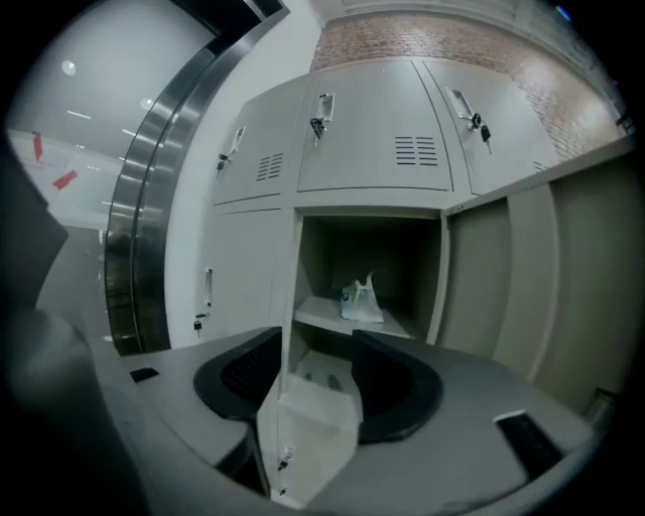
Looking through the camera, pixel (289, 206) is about 10.9 inches away.
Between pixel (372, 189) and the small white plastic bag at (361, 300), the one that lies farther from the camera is the small white plastic bag at (361, 300).
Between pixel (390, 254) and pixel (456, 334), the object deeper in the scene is pixel (390, 254).
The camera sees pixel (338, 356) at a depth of 19.0 inches.
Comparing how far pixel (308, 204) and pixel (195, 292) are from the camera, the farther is pixel (195, 292).
